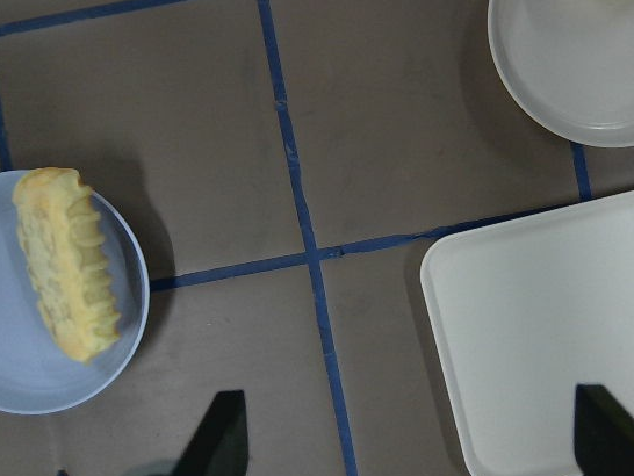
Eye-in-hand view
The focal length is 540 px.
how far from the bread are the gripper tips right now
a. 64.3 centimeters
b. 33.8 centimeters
b
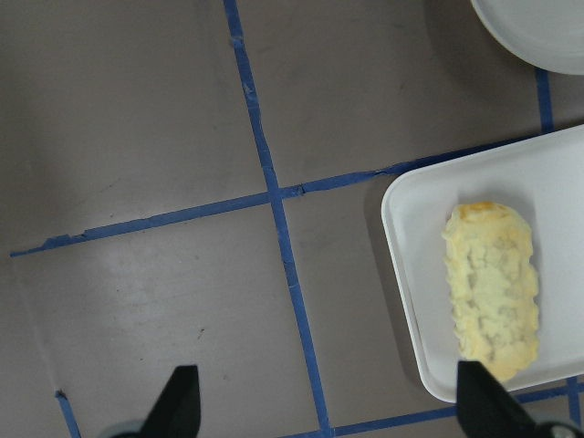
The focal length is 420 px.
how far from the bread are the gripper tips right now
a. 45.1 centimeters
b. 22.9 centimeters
b
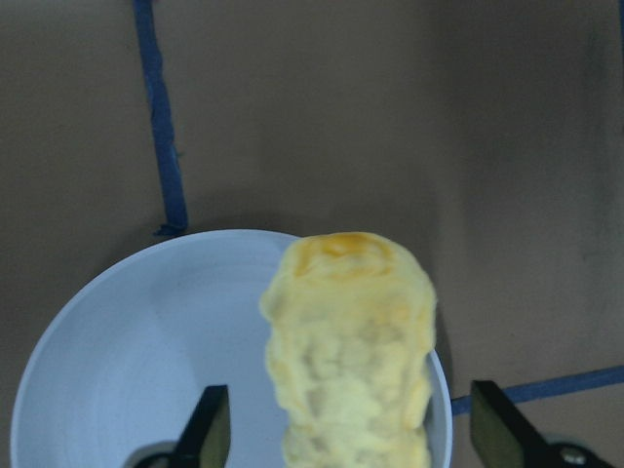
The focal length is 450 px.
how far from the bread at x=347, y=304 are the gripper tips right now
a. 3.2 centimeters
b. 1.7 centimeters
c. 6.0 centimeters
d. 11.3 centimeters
a
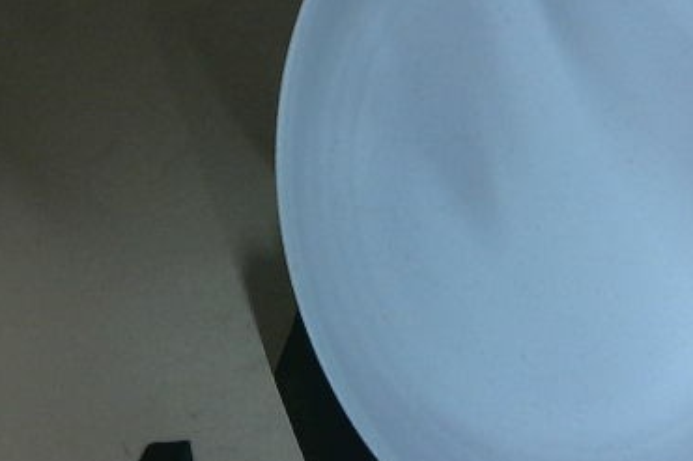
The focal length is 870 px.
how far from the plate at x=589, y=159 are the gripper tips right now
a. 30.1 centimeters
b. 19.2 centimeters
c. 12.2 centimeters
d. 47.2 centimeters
c
